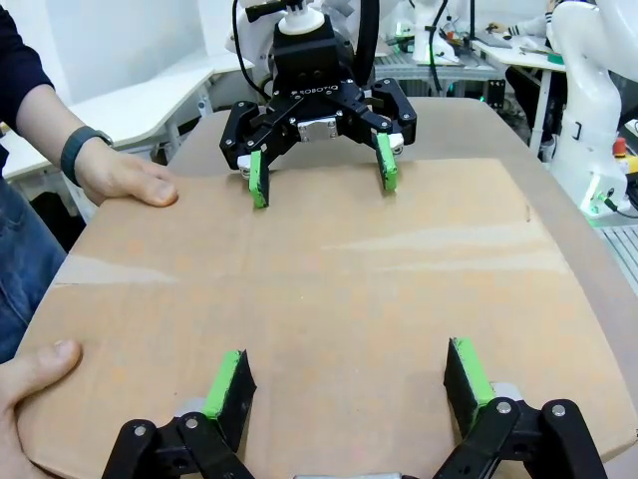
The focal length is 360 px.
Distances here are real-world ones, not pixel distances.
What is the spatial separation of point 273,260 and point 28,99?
13.35 inches

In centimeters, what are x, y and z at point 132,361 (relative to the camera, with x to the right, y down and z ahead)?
(-9.0, 5.6, 15.2)

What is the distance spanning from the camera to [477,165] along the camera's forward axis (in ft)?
0.87

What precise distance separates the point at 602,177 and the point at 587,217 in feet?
0.27

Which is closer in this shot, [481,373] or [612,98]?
[481,373]

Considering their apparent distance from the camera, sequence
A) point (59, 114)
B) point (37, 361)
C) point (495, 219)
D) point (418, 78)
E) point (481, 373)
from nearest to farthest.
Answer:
point (481, 373) < point (37, 361) < point (495, 219) < point (59, 114) < point (418, 78)

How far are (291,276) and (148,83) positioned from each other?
121.4cm

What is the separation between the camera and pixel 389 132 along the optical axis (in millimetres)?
251

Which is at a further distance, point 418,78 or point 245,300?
point 418,78

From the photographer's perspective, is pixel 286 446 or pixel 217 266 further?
pixel 217 266

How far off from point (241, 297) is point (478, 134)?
51.4 cm

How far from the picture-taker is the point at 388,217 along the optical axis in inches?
9.18

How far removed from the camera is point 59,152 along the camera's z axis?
0.28 m

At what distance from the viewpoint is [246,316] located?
0.556ft

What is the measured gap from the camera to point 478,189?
0.780 ft

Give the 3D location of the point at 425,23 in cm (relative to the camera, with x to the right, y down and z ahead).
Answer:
(45.0, -93.7, 129.3)

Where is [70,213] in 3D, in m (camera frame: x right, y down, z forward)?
(-1.330, -0.170, 1.617)

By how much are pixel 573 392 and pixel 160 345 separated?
18.8 centimetres

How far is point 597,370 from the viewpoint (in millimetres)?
121

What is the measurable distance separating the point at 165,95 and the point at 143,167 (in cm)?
75.8

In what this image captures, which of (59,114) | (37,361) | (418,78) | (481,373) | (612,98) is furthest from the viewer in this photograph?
(418,78)

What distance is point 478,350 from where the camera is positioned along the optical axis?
0.14 m

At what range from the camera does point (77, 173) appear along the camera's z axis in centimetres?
28.9
